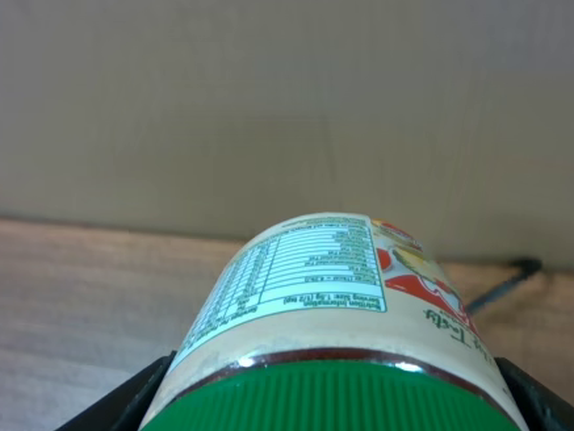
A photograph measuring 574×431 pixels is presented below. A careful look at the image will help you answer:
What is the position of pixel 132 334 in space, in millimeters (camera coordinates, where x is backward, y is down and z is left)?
(-268, 72, 92)

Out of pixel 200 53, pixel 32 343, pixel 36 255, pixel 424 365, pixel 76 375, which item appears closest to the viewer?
pixel 424 365

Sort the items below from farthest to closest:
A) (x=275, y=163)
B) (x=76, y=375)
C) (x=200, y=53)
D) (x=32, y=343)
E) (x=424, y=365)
1. (x=32, y=343)
2. (x=76, y=375)
3. (x=275, y=163)
4. (x=200, y=53)
5. (x=424, y=365)

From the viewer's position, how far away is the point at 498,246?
0.745 feet

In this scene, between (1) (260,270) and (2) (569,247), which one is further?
(2) (569,247)

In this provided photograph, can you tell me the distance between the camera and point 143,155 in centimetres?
26.1

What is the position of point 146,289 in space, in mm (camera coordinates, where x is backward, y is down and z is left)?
(-288, 49, 90)

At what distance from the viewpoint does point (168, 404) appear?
65mm

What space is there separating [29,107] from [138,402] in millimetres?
238

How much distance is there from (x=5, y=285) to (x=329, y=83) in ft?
0.91

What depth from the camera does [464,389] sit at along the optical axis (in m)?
0.06

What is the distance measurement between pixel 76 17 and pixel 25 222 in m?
0.22

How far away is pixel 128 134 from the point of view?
251 mm

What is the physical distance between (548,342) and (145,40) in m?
0.24

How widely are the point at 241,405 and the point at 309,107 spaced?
0.518ft

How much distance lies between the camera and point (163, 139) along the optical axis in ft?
0.80

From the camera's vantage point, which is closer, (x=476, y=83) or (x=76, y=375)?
(x=476, y=83)

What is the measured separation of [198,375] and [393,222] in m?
0.19

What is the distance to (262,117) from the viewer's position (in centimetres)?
20.9

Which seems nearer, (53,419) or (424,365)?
(424,365)

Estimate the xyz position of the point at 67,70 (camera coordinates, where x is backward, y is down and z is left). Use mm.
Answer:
(-225, -72, 108)

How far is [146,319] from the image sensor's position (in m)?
0.27

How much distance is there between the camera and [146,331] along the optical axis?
267 millimetres
